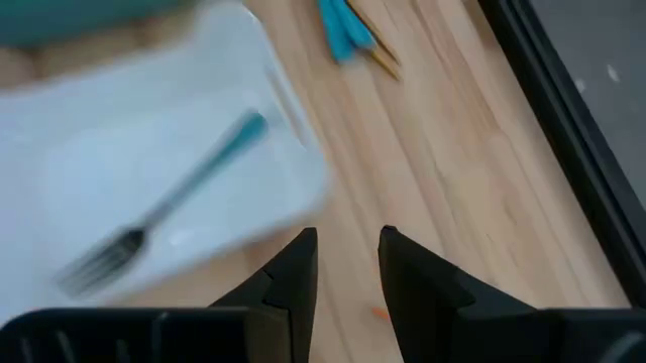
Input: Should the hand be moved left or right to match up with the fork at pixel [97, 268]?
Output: Pretty sure it's left.
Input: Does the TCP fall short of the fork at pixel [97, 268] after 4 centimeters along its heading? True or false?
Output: true
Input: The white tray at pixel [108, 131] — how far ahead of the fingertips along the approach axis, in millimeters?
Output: Estimated 151 millimeters.
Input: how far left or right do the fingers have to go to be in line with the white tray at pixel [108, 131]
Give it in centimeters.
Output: 17.5 centimeters to the left or so.
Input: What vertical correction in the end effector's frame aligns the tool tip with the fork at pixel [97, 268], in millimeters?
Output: Go 79 millimeters down.
